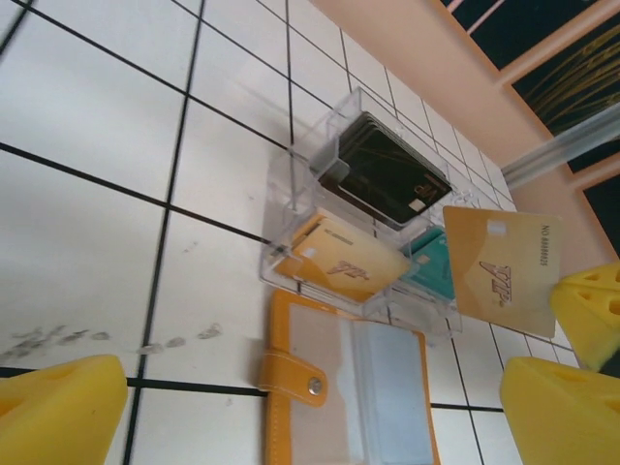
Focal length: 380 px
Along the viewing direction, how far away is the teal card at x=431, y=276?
32.0 cm
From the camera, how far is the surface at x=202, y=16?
33.3 cm
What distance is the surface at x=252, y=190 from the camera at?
28.1 cm
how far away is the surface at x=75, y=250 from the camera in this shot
18.1 cm
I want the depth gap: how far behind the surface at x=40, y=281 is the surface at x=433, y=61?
45.9 cm
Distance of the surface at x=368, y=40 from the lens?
57.8 cm
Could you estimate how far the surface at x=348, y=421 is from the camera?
23.4 cm
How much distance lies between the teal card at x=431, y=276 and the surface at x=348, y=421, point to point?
14.2 cm
